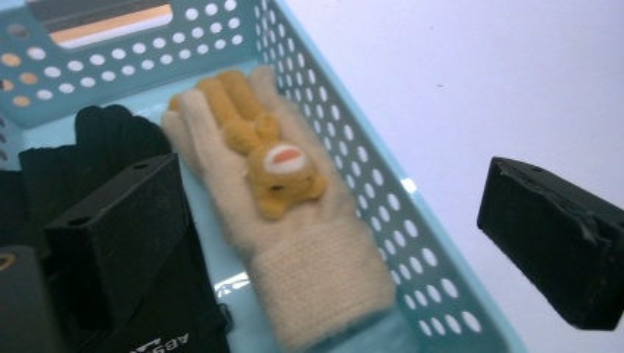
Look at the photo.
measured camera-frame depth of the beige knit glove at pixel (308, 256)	16.4 cm
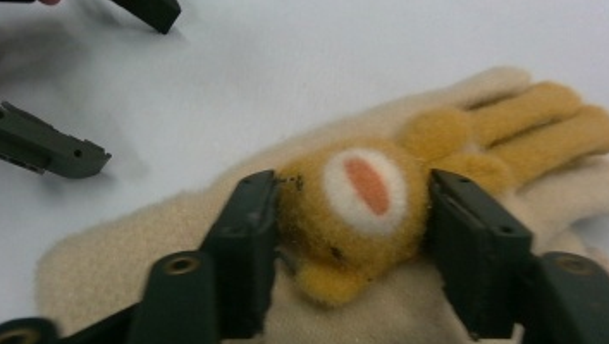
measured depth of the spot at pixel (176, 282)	6.5 cm
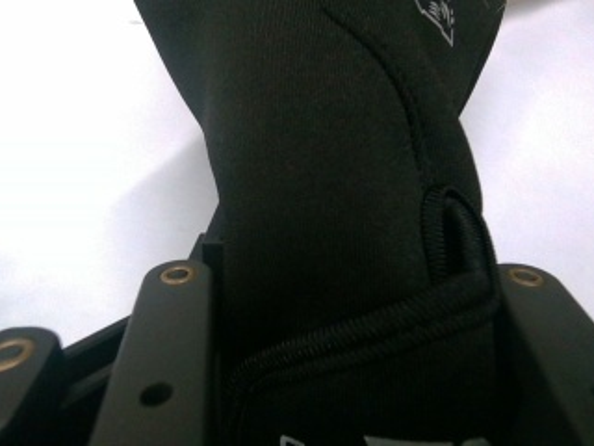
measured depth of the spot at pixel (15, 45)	19.1 cm
